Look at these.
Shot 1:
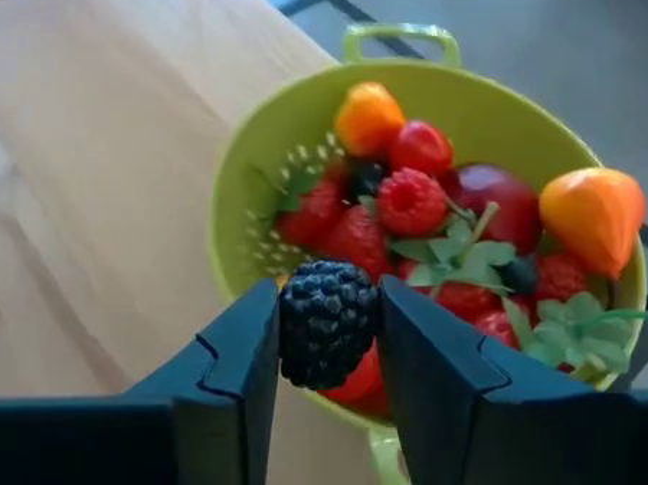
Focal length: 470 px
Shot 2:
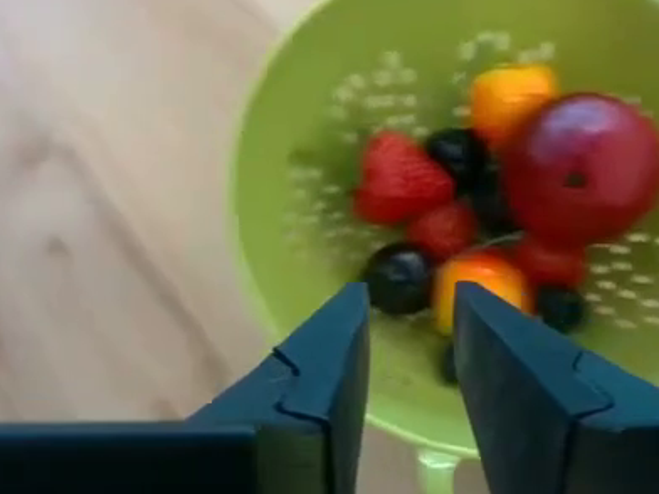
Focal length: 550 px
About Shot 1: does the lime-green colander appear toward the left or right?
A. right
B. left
A. right
